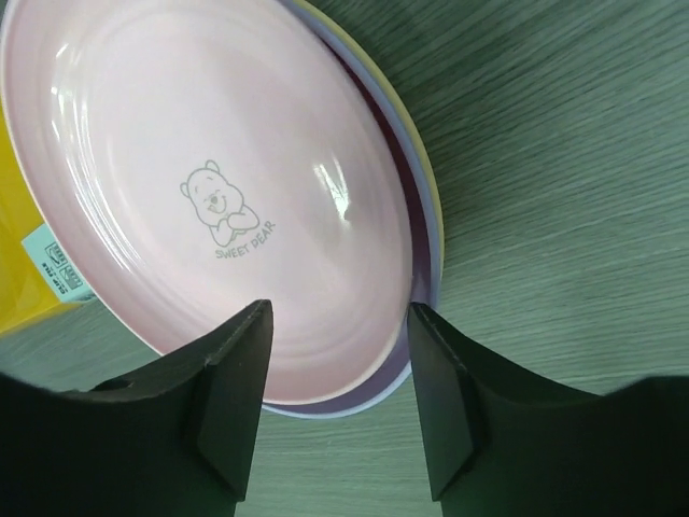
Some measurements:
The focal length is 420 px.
Out of the point at (538, 35) and the point at (500, 415), closest to the camera is the point at (500, 415).
The depth of the point at (518, 155) is 15.3 centimetres.
The direct distance between the point at (202, 74) and the point at (518, 155) works out to 12.2 centimetres.
From the camera's viewpoint, the farther of the point at (202, 74) and the point at (15, 136) is the point at (15, 136).
The distance from the point at (500, 415) to the point at (107, 87) is 19.8 centimetres.
